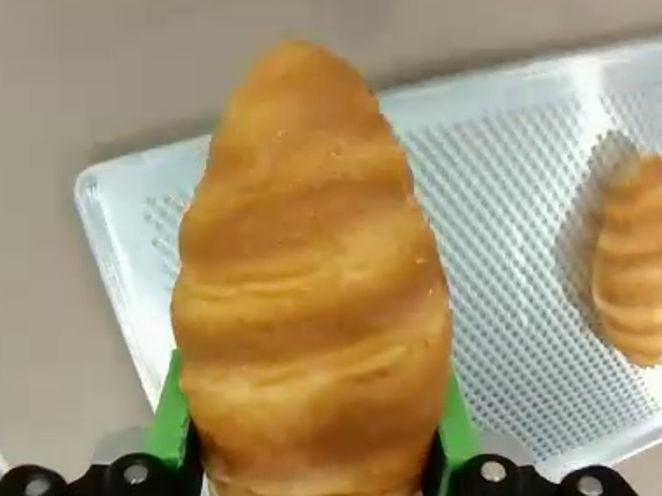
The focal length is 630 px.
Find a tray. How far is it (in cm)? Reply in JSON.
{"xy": [512, 145], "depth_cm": 33.2}
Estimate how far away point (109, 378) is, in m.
0.34
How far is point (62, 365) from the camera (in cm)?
33.3
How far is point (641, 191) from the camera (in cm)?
32.8
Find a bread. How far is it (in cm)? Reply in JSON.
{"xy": [315, 320], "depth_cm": 10.6}
